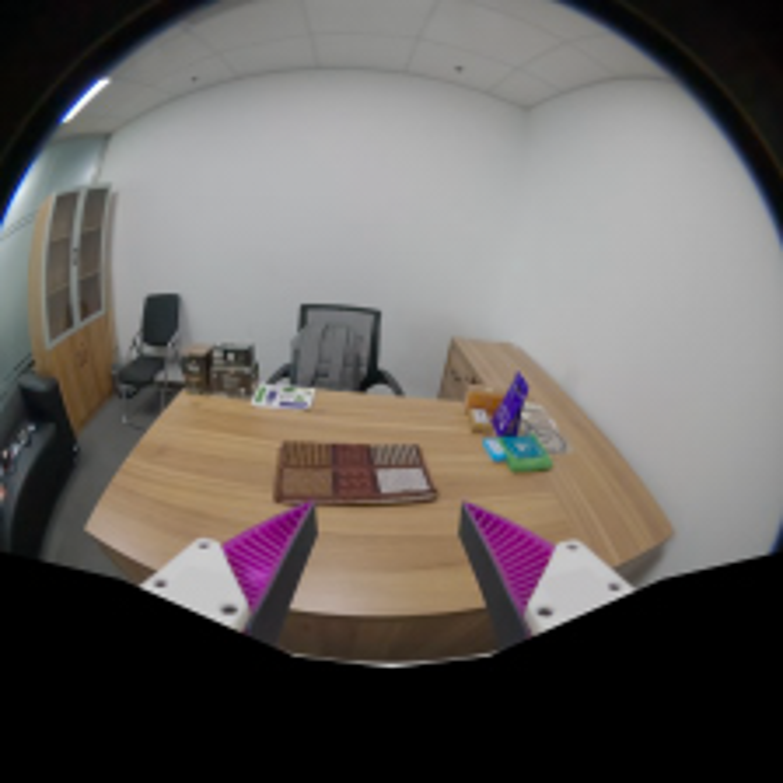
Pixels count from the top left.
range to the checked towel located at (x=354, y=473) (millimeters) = 670
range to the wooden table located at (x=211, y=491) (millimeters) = 552
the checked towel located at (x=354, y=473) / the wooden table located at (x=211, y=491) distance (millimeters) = 330
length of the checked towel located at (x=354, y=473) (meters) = 0.346
